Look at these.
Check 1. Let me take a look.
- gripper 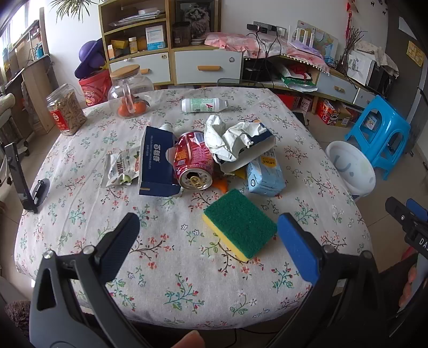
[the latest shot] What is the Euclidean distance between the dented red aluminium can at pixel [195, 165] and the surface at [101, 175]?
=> 19.7 cm
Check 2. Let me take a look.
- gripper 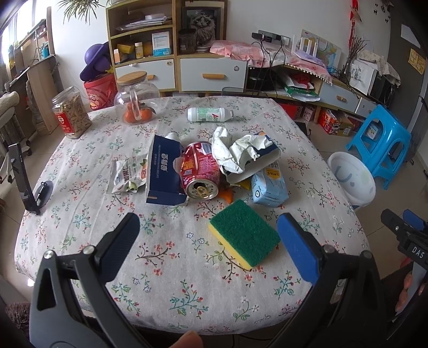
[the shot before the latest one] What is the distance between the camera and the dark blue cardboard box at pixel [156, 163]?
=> 22.7 cm
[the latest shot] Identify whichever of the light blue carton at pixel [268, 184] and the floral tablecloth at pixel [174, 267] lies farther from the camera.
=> The light blue carton
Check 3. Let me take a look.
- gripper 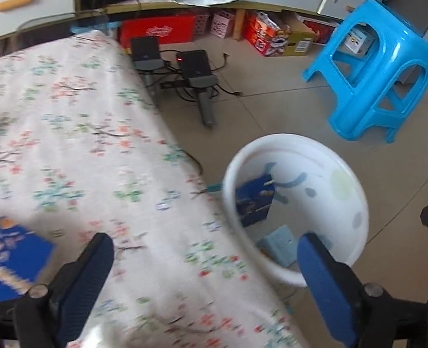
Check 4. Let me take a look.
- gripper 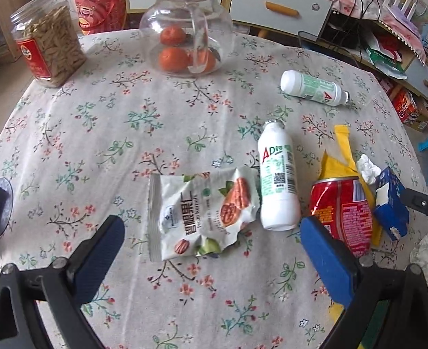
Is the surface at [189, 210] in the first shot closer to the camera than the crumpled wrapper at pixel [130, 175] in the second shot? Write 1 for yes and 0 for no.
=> 1
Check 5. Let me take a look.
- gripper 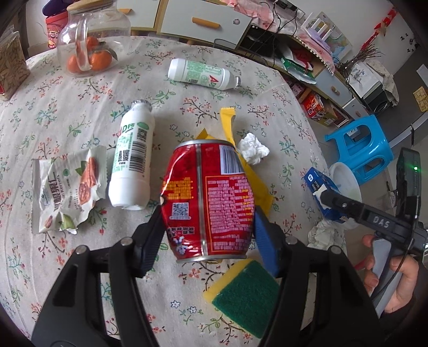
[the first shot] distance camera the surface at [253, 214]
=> 20.0 cm
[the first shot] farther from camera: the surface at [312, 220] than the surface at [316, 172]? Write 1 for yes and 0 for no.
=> 0
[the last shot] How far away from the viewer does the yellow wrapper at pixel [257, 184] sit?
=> 18.9 cm
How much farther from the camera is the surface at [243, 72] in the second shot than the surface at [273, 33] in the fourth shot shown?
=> 11.0 cm
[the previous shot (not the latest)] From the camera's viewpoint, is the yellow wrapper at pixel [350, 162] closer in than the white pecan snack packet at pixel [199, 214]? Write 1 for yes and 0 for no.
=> 0
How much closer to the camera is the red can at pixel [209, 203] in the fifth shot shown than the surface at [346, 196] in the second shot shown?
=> 16.5 cm
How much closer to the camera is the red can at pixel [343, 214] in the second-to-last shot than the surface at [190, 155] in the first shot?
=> 9.1 cm
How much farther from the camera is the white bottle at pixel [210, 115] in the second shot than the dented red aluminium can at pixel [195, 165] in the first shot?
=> 17.6 cm
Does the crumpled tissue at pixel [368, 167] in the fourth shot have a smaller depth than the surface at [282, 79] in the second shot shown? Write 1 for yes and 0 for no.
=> 1
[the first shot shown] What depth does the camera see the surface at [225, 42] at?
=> 69.5 cm
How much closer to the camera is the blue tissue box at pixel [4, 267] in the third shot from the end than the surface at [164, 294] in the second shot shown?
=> 2.2 cm
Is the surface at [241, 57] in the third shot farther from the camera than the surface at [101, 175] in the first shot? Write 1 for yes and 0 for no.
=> 1
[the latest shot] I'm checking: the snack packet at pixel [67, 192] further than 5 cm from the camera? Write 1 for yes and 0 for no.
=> 1
